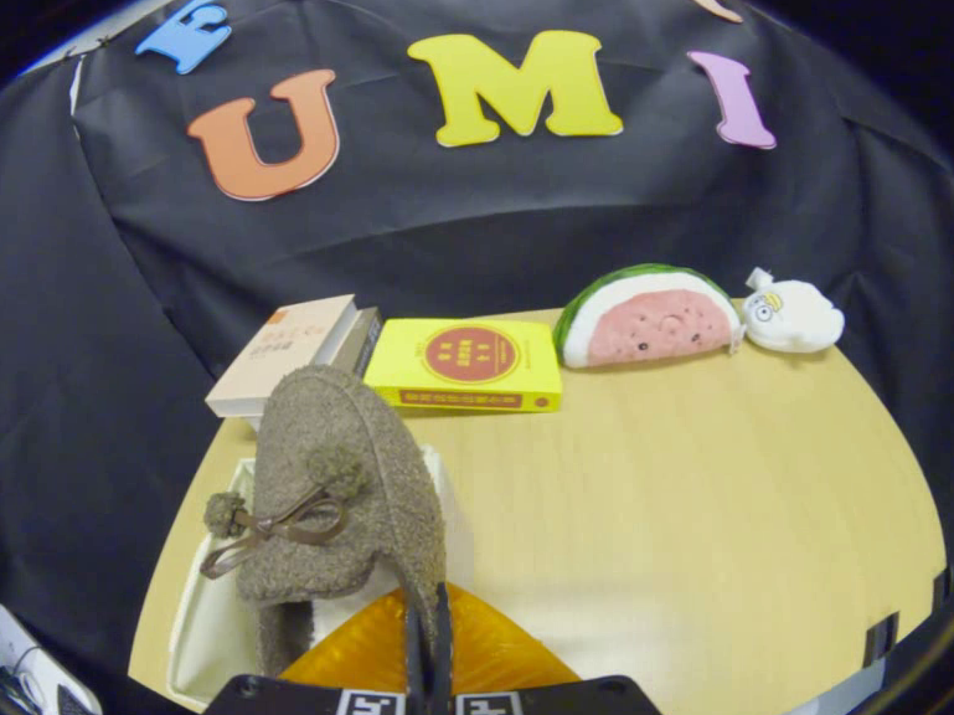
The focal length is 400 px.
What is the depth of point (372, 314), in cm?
69.0
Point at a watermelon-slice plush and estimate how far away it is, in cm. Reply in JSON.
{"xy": [651, 314], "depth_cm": 49.9}
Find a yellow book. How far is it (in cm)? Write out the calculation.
Pixel: (453, 364)
Opposite edges: (371, 359), (559, 368)
Span in pixels = √((559 - 371)² + (368 - 359)²) = 188 px
Physical span ≈ 26.6 cm
Depth = focal length × physical span / span in pixels = 400 × 26.6 / 188 = 56.6 cm
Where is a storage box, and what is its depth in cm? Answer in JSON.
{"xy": [216, 618], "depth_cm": 24.5}
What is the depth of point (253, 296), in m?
0.820
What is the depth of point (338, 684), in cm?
7.3
